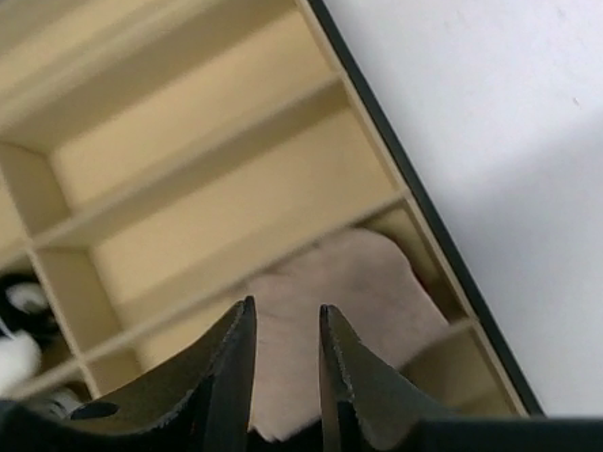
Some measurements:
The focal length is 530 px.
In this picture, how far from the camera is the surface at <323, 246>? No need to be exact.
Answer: Close to 0.23 metres.
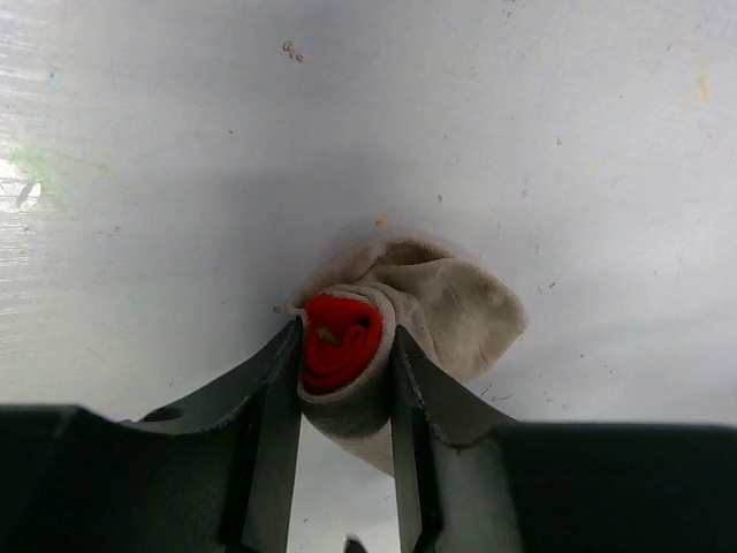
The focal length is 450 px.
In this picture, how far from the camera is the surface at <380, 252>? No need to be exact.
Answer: Close to 0.15 metres.
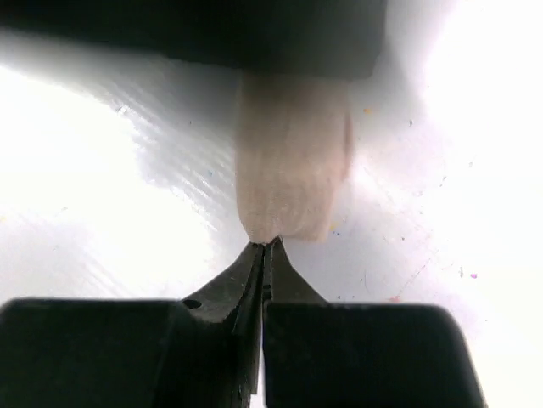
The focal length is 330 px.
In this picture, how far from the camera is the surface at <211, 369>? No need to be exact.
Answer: Close to 0.05 metres.
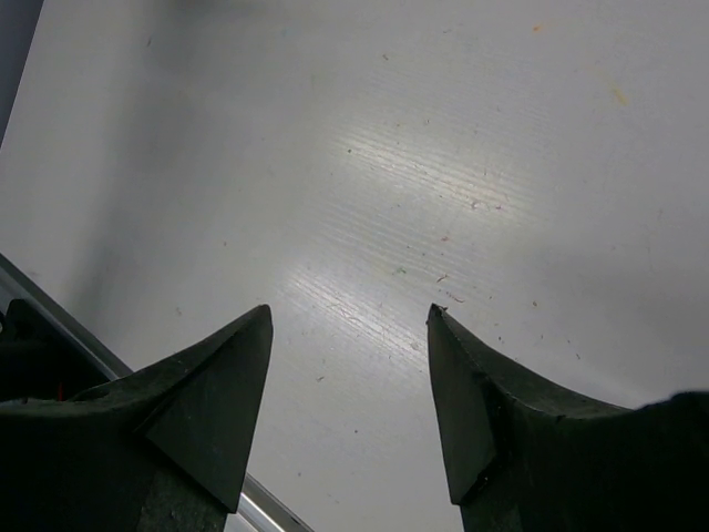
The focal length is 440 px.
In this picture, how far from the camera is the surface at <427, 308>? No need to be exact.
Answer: Close to 0.31 metres.
